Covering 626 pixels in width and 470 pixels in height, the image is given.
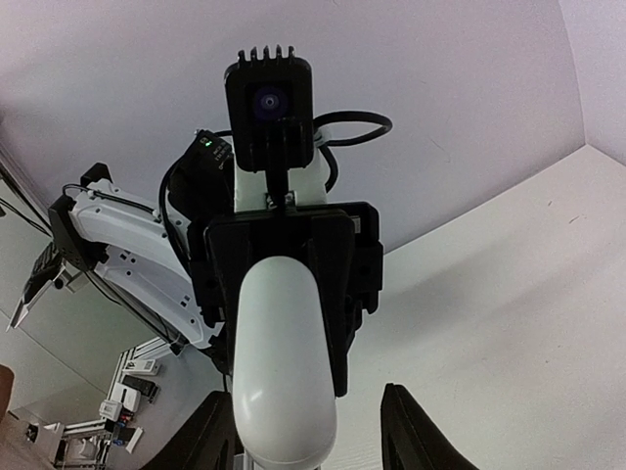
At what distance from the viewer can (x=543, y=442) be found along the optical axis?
0.263 metres

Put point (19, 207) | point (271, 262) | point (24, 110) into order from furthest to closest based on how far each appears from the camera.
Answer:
point (19, 207), point (24, 110), point (271, 262)

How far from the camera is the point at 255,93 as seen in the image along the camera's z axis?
125 millimetres

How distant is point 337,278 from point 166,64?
0.478 m

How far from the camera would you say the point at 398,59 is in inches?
18.30

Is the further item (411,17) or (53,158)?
(53,158)

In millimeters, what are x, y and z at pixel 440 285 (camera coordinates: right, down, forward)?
(221, 81, 519)

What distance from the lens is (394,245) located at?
2.157 ft

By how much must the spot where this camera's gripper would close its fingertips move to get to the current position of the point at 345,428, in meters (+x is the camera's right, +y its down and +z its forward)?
(0.056, 0.218, 0.325)

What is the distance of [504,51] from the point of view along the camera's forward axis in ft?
1.491

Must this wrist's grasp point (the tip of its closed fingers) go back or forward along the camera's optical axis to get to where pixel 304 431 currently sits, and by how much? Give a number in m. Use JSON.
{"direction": "back", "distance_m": 0.031}

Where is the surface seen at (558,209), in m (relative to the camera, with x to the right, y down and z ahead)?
(0.444, -0.047, 0.478)

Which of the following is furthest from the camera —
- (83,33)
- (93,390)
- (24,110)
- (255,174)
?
(93,390)

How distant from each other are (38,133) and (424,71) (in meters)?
0.698

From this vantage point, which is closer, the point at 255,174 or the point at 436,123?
the point at 255,174

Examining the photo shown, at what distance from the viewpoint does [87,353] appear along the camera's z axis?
1253 mm

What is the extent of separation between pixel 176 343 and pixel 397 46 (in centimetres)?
76.4

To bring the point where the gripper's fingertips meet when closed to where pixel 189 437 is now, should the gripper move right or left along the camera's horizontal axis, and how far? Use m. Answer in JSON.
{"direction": "left", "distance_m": 0.027}

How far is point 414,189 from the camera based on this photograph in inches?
23.32

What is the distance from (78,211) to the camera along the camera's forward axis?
0.326 m

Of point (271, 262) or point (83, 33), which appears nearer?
point (271, 262)

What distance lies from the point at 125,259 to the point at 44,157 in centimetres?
33.4

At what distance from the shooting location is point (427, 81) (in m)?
0.486

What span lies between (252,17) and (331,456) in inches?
24.94

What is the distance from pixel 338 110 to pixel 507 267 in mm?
366

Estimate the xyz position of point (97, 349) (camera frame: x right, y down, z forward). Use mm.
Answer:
(-924, 501, 1235)

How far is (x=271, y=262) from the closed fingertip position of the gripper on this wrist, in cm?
4.7
